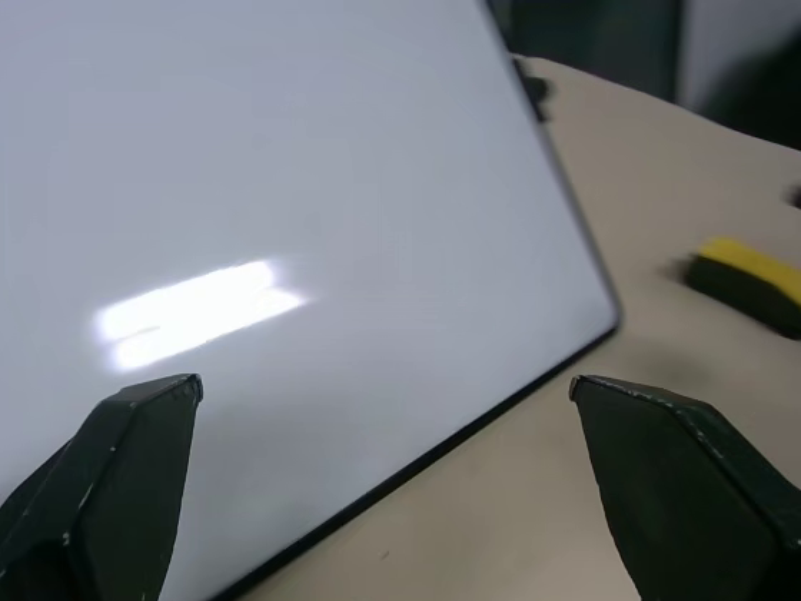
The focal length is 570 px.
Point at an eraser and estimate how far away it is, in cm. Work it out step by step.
Location: (745, 281)
Endpoints: (737, 307), (763, 255)
Size in pixels = √((763 − 737)² + (307 − 255)²) = 58 px
Actual size ≈ 3.3 cm
Distance from the camera = focal length × actual size / size in pixels = 570 × 3.3 / 58 = 32.4 cm
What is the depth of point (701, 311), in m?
0.30
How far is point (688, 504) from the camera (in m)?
0.07
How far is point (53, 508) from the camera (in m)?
0.06
